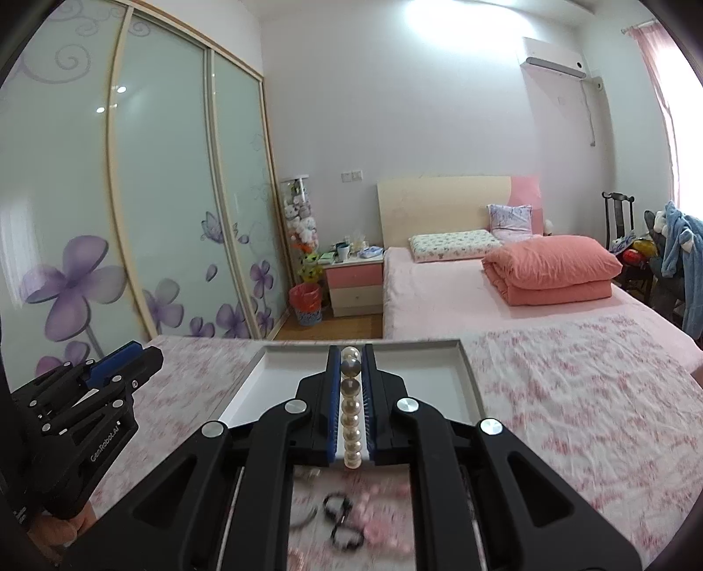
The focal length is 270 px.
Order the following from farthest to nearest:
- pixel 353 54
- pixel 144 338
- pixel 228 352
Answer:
pixel 353 54, pixel 144 338, pixel 228 352

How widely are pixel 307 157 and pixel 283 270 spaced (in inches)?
40.99

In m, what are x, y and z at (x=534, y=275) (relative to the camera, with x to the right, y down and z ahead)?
(0.812, -0.042, 1.008)

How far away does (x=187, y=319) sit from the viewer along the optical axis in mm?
1183

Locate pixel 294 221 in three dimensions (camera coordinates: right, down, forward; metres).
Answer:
(-0.474, -0.531, 2.180)

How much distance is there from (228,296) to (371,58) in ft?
7.591

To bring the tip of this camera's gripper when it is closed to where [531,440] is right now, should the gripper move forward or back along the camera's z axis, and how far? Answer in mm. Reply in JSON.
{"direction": "forward", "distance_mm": 89}

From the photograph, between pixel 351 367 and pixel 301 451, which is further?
pixel 351 367

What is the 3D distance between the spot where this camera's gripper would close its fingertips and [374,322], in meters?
1.976

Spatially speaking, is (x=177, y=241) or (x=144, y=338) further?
(x=177, y=241)

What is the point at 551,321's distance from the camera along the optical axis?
0.930 m

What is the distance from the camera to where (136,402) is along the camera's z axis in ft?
1.131

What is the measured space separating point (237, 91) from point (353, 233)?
62.65 inches

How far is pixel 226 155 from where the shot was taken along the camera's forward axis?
1.525 metres

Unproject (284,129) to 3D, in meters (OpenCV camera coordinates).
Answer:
(-0.608, -1.407, 2.111)

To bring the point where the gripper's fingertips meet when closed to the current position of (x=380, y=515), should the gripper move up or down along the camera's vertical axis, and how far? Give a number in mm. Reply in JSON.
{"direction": "down", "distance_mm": 178}

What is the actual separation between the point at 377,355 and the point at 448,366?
114 mm

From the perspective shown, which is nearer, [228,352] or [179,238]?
[228,352]

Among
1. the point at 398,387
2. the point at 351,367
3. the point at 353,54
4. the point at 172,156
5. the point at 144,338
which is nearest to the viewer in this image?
the point at 398,387

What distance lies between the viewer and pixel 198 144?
125.9cm

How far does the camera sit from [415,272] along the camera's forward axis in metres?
1.690

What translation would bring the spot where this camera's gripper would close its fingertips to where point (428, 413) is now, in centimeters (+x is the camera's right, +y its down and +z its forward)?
(2.1, 0.1, -5.9)

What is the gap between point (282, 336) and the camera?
2.080 m

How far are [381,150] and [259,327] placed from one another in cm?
172.8

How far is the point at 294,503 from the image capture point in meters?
0.203

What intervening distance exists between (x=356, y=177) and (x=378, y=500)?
7.533ft

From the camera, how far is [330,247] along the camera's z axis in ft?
7.962
